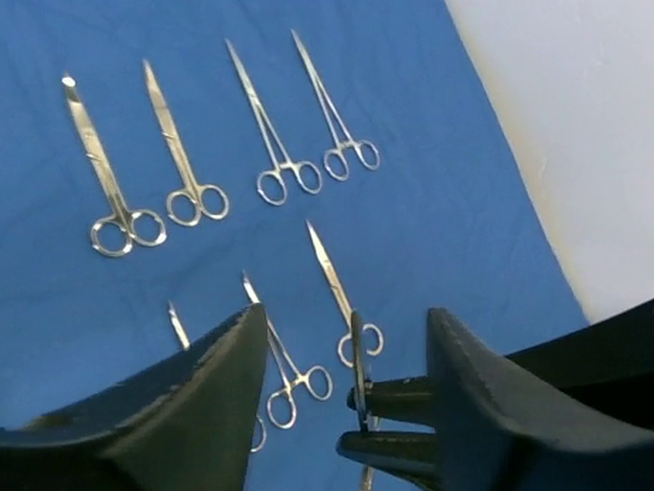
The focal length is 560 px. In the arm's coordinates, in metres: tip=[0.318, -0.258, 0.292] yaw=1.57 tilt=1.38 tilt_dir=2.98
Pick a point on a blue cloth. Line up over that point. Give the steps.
Blue cloth: at (31, 320)
Going straight down, the gripper lands at: (75, 419)
Gap right in the image ≈ -0.037 m
Gap up in the image ≈ 0.055 m
Image right, in the arm's axes = (cos(yaw), sin(yaw)) = (cos(1.57), sin(1.57)) = (0.001, 1.000)
Image up, in the arm's axes = (-sin(yaw), cos(yaw)) = (-1.000, 0.001)
Move = gap right × image right + gap up × image up = -0.037 × (0.001, 1.000) + 0.055 × (-1.000, 0.001) = (-0.055, -0.037) m
Goal = tip + move = (0.318, -0.258) + (-0.055, -0.037) = (0.263, -0.295) m
Length of the move = √((-0.055)² + (-0.037)²) = 0.066 m
Lined up to begin with (within 0.02 m)? 0.066 ≥ 0.02, so no
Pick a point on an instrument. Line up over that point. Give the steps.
Instrument: at (125, 218)
Going straight down, the gripper lands at: (75, 419)
Gap right in the image ≈ 0.002 m
Gap up in the image ≈ 0.138 m
Image right, in the arm's axes = (cos(yaw), sin(yaw)) = (cos(1.57), sin(1.57)) = (0.001, 1.000)
Image up, in the arm's axes = (-sin(yaw), cos(yaw)) = (-1.000, 0.001)
Move = gap right × image right + gap up × image up = 0.002 × (0.001, 1.000) + 0.138 × (-1.000, 0.001) = (-0.138, 0.002) m
Goal = tip + move = (0.318, -0.258) + (-0.138, 0.002) = (0.180, -0.256) m
Length of the move = √((-0.138)² + 0.002²) = 0.138 m
Lined up to begin with (within 0.02 m)? 0.138 ≥ 0.02, so no
